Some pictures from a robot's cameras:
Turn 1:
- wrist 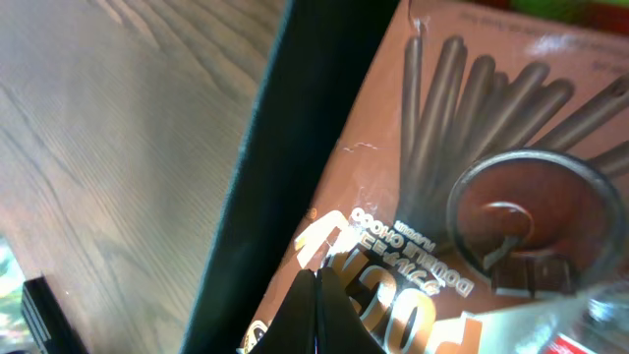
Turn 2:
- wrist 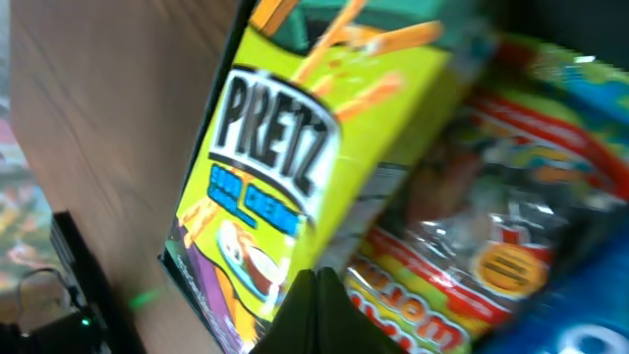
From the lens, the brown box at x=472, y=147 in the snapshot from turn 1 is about 8.5 centimetres away.
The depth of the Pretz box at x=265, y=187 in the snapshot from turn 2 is 11.1 centimetres.
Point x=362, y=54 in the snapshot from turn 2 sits 8.8 centimetres from the camera.
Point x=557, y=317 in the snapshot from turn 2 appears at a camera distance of 10.7 centimetres.
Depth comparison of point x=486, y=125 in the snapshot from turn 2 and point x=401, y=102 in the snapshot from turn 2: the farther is point x=486, y=125 in the snapshot from turn 2.
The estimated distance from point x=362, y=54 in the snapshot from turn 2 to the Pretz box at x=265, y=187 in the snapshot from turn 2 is 5.3 centimetres.
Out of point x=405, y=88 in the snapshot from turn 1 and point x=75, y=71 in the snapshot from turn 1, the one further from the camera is point x=75, y=71 in the snapshot from turn 1.
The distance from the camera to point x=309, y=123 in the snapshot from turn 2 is 9.9 centimetres.
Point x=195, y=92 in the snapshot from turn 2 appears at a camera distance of 27.2 centimetres.
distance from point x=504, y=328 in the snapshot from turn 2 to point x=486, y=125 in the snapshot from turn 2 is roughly 7.9 centimetres
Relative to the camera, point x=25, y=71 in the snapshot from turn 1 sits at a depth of 41.2 centimetres.
